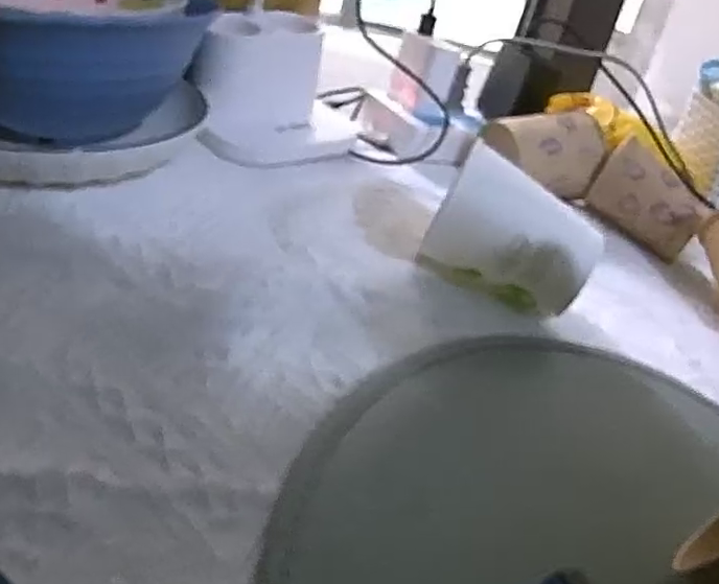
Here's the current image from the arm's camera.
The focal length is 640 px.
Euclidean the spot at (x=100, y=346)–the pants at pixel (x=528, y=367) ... not in view
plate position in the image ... (x=66, y=156)
